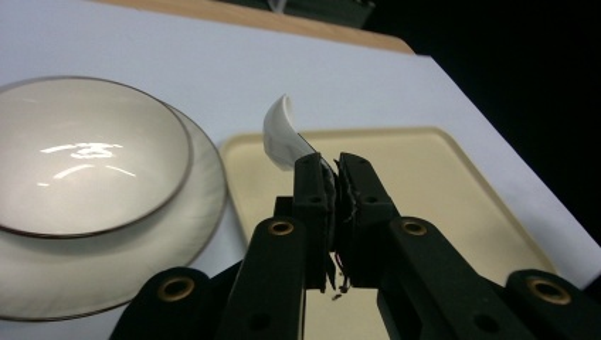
white ceramic spoon (x, y) = (282,132)
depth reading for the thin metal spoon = can't see any thin metal spoon
